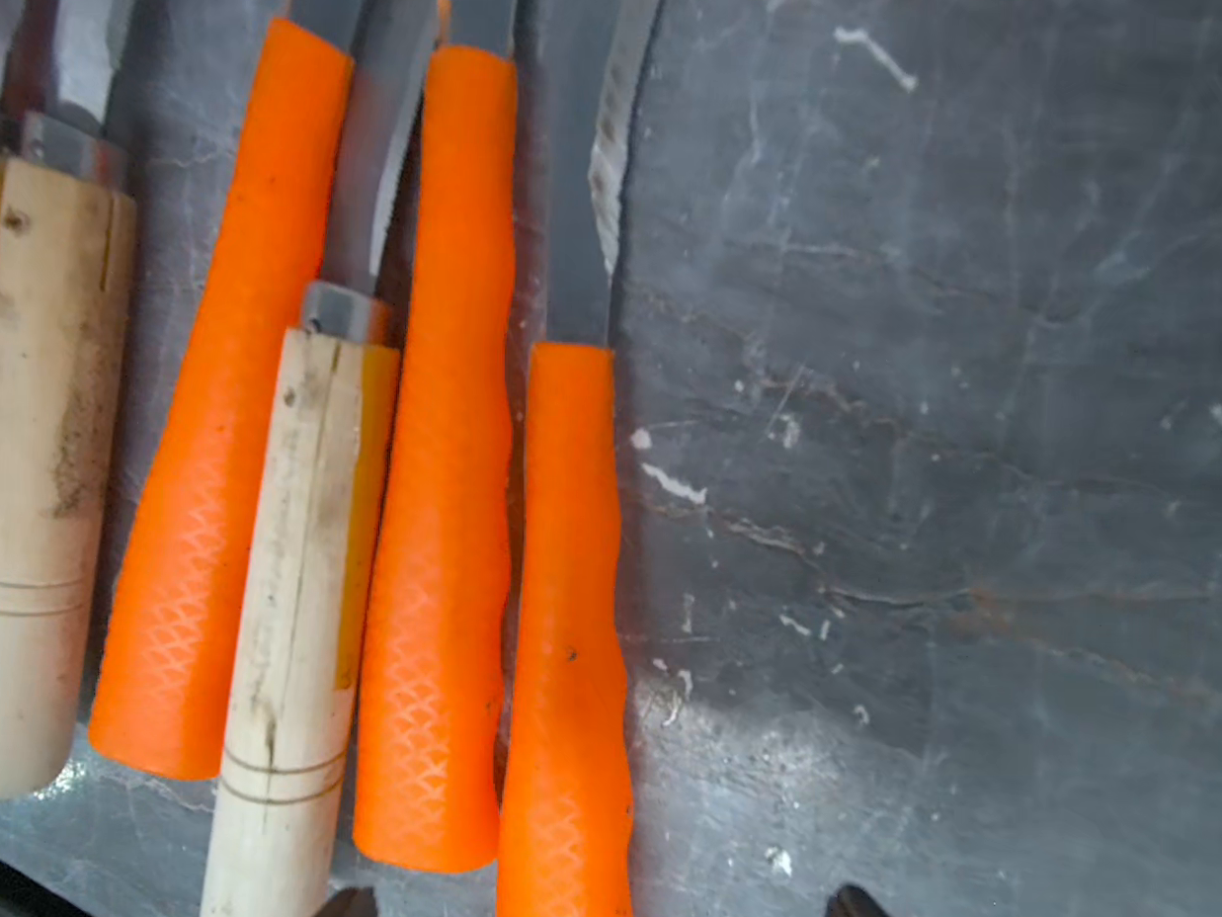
A gripper closing on the orange sickle handle near (440, 581) needs an opening of about 21 millimetres.
